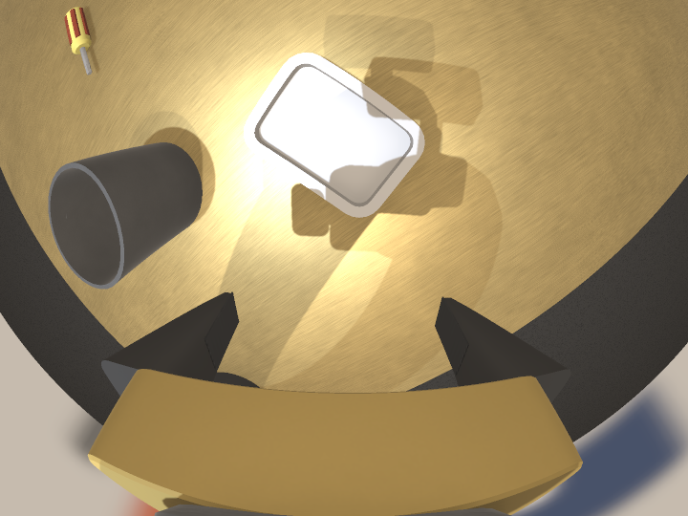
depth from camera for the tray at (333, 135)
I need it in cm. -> 17.7 cm
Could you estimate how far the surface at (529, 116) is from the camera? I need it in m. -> 0.163 m
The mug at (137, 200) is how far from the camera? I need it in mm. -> 123 mm
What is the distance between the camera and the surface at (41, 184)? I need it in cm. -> 18.7 cm
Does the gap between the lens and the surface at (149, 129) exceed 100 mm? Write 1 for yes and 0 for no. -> 1
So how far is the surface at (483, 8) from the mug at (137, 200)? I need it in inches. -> 10.5 in
